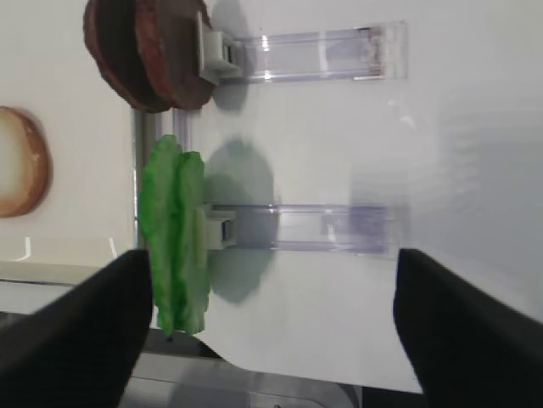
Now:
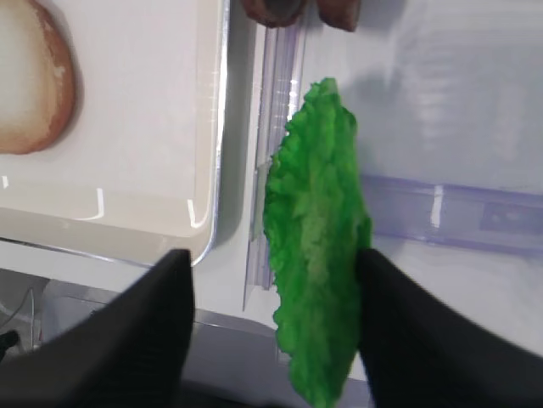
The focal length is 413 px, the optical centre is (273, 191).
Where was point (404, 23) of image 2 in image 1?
[248, 105]
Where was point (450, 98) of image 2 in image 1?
[284, 148]
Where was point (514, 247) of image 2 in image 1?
[344, 246]
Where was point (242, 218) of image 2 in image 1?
hidden
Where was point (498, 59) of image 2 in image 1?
[307, 120]
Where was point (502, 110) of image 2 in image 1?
[316, 152]
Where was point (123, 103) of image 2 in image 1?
[78, 175]
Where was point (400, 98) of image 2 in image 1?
[254, 151]
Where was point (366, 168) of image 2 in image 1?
[239, 201]
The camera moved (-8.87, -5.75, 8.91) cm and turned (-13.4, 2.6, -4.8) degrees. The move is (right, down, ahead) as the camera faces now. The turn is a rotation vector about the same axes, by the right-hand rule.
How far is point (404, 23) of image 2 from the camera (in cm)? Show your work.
Same point in image 1: (248, 105)
Lens distortion: small
Corrected for the turn = (248, 105) rotated by (13.4, -2.6, 4.8) degrees = (238, -6)
Parallax in x = 238 - 404 = -166 px
Pixels from centre = 238 - 273 = -35 px
Depth = (focal length * move right - pixels from centre * move ahead) / parallax = (413 * (-8.87) - (-35) * 8.91) / (-166) = (-3663.31 - (-311.85)) / (-166) = -3351.46 / (-166) = 20.2 cm
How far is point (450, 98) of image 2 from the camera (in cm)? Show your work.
Same point in image 1: (284, 148)
Lens distortion: small
Corrected for the turn = (284, 148) rotated by (13.4, -2.6, 4.8) degrees = (273, 47)
Parallax in x = 273 - 450 = -177 px
Pixels from centre = 273 - 273 = 0 px
Depth = (focal length * move right - pixels from centre * move ahead) / parallax = (413 * (-8.87) - 0 * 8.91) / (-177) = (-3663.31 - 0) / (-177) = -3663.31 / (-177) = 20.7 cm
